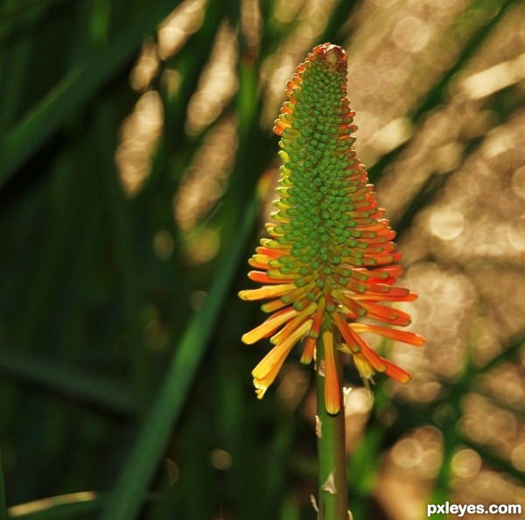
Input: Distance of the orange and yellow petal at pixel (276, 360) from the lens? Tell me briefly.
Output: Its depth is about 60.0 centimetres.
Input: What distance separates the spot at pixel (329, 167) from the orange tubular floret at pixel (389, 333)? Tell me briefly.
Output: ~7.7 centimetres
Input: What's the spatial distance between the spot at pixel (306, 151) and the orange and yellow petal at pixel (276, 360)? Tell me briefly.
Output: That's roughly 8.6 centimetres.
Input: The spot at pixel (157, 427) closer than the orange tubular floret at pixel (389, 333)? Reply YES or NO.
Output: NO.
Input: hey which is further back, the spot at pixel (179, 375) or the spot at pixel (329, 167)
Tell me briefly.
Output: The spot at pixel (179, 375) sits farther back.
